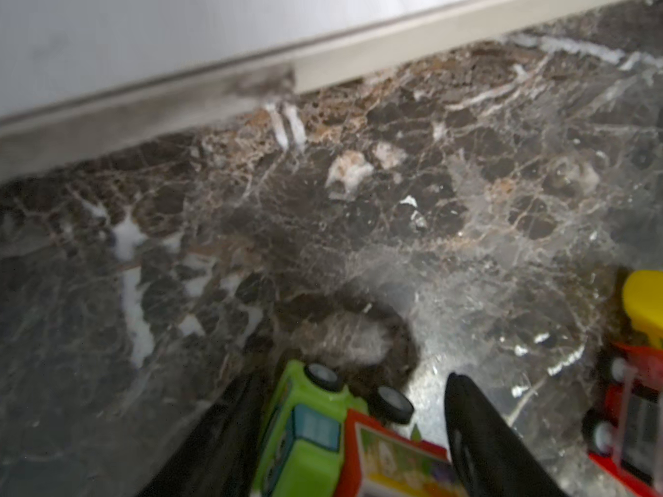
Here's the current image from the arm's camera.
Is the fingertip distance to the green truck at (299, 430) shorter than 40 millimeters?
A: Yes
B: No
=> A
